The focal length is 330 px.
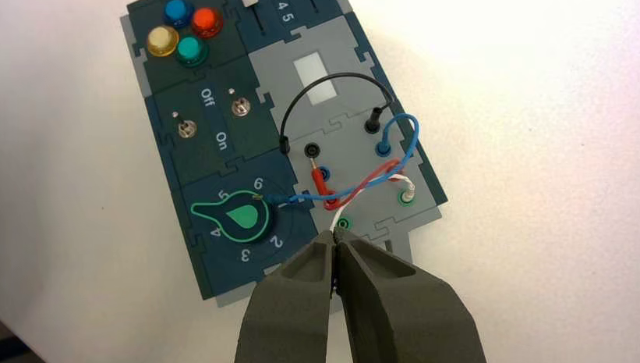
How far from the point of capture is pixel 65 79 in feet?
1.40

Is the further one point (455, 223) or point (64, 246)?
point (64, 246)

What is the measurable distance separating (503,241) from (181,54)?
1.209 ft

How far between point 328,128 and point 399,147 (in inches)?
2.48

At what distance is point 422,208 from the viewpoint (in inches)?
10.63

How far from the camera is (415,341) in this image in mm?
70

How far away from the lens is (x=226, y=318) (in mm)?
349

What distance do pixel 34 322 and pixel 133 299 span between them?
120 millimetres

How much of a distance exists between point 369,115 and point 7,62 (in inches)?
19.81

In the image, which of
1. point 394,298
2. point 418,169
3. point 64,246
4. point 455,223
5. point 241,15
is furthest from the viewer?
point 64,246

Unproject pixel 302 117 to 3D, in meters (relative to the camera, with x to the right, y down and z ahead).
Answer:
(-0.015, -0.057, 0.295)

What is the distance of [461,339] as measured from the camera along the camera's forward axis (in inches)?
2.79

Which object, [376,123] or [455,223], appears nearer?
[376,123]

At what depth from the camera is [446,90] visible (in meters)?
0.38

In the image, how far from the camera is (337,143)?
287 mm

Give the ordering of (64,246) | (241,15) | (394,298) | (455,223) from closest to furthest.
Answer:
(394,298), (241,15), (455,223), (64,246)

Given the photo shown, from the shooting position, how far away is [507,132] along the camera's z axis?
0.36 metres

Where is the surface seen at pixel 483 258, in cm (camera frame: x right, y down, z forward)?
(16.7, 7.9, 33.9)

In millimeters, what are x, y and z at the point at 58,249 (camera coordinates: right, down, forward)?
(-307, 80, 382)

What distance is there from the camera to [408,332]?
7.1cm

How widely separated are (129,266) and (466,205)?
1.235 ft

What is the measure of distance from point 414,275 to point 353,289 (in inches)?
0.92

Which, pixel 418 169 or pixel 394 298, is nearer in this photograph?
pixel 394 298
